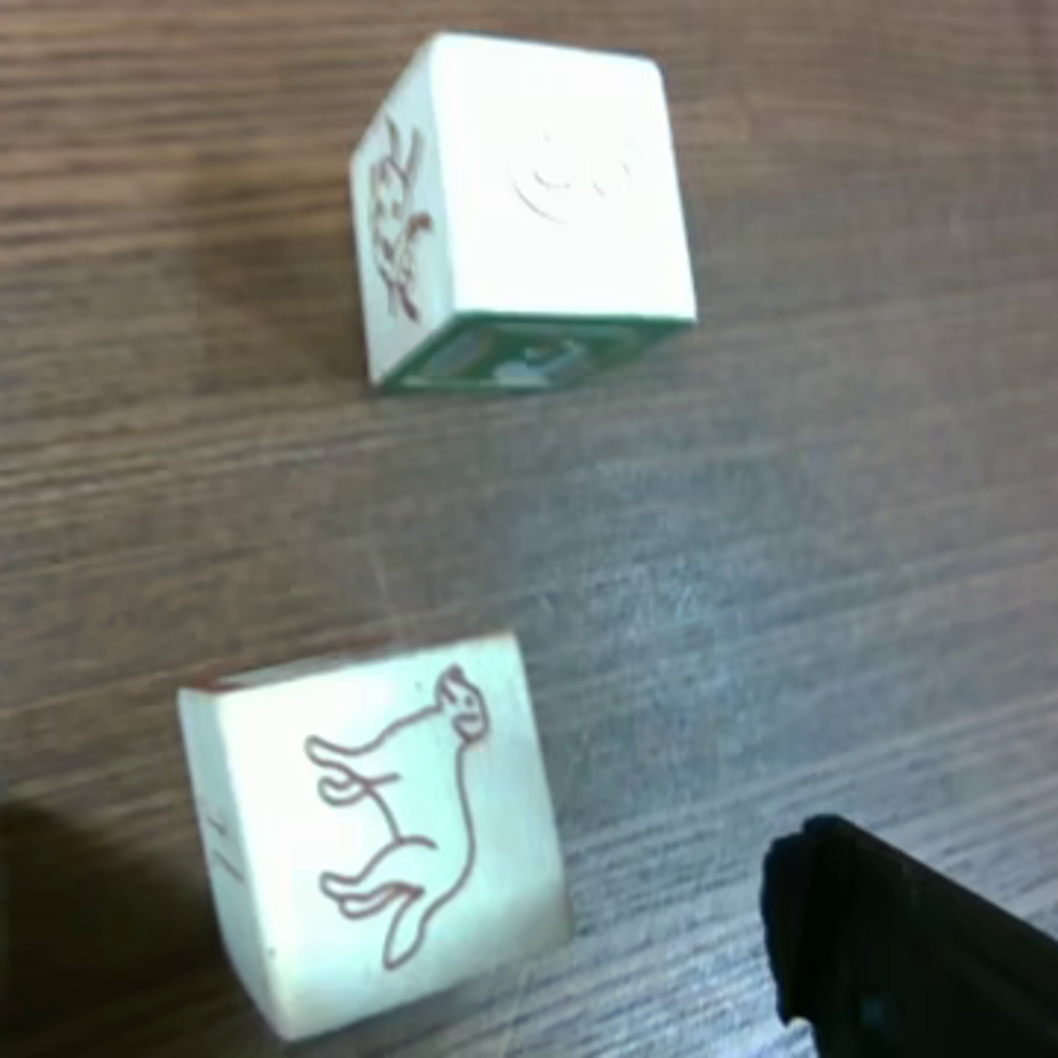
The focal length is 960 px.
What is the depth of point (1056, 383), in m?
0.166
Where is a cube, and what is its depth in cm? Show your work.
Pixel: (380, 847)
Endpoints: (344, 660), (411, 997)
Size in the image = √((411 - 344)² + (997 - 660)²) = 344 px
True size ≈ 3.0 cm
Distance from the camera = focal length × true size / size in the image = 960 × 3.0 / 344 = 8.4 cm
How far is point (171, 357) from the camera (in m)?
0.114
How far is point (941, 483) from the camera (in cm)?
15.3
